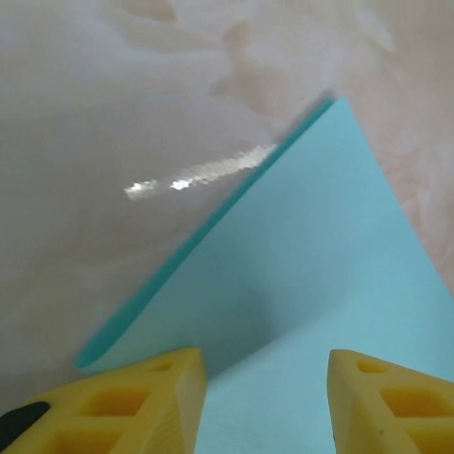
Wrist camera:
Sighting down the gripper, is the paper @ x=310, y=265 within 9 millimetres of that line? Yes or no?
No.
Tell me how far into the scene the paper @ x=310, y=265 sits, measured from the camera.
Approximately 109 millimetres.
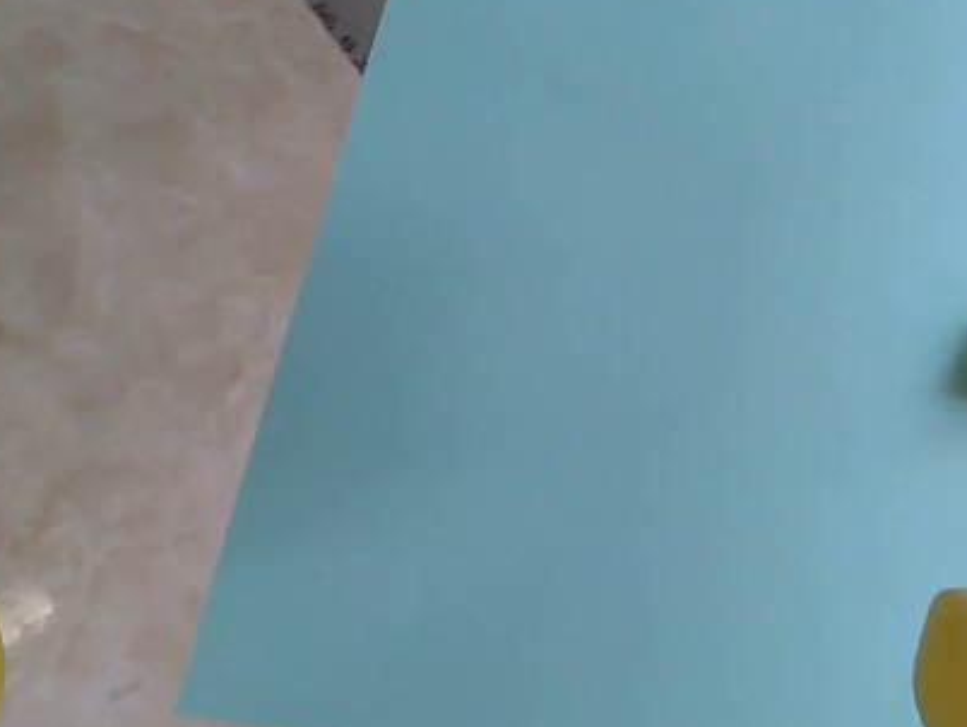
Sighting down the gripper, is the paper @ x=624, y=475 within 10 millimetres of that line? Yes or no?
No.
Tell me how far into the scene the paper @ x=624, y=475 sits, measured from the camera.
Approximately 140 millimetres.
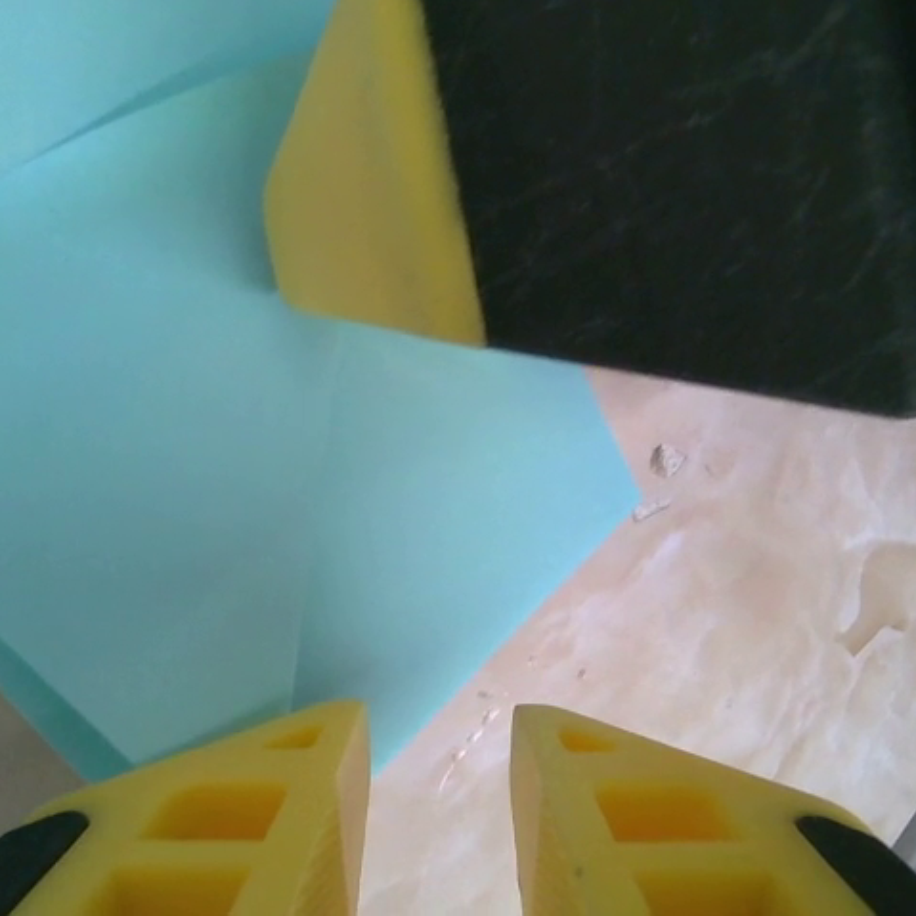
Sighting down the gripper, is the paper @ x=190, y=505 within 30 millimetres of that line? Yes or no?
No.
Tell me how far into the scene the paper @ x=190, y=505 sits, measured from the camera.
Approximately 95 millimetres.
